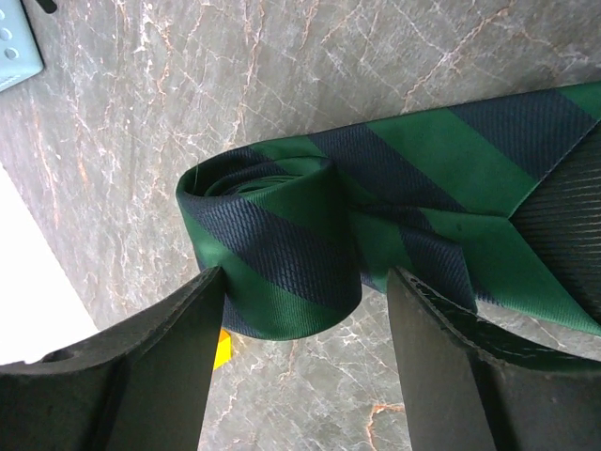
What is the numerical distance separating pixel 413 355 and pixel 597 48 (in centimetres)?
9.4

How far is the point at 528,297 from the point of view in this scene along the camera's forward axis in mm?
130

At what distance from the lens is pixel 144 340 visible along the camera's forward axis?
0.084 meters

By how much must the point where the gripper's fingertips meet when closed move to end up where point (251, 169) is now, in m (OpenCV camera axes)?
(-0.022, -0.042, 0.018)

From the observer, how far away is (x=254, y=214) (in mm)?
130

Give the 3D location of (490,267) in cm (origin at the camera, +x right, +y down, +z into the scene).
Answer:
(6.4, 1.4, 13.5)

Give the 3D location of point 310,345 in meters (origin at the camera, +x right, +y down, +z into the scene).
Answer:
(0.006, 0.070, 0.236)

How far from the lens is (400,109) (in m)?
0.146

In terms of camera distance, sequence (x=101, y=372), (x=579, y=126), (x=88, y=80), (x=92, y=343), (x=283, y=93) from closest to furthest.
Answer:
(x=101, y=372)
(x=92, y=343)
(x=579, y=126)
(x=283, y=93)
(x=88, y=80)

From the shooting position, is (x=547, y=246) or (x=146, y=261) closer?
(x=547, y=246)

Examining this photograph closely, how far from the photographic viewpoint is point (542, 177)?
116mm

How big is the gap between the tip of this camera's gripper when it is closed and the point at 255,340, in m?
0.145

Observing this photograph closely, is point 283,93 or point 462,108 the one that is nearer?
point 462,108

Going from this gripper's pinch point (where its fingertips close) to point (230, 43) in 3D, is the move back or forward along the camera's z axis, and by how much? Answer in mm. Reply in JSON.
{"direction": "forward", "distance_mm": 44}

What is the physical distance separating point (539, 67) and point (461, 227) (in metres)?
0.053

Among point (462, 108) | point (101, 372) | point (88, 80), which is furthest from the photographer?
point (88, 80)

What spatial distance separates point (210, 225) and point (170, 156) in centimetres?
15.0

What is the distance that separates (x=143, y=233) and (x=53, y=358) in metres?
0.286

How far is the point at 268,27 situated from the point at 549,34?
0.362 feet

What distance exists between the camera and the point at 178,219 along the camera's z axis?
11.45 inches

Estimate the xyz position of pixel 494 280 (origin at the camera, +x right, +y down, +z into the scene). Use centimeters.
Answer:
(6.6, 1.9, 13.6)

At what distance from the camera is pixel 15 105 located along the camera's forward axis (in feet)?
1.522

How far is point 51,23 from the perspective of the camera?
32.4 cm

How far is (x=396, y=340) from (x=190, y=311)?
6.7 centimetres

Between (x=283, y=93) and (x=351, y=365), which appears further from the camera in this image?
(x=351, y=365)

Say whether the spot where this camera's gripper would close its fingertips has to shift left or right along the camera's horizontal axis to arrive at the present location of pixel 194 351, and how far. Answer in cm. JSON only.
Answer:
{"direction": "left", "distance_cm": 3.0}

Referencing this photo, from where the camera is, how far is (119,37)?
0.260 metres
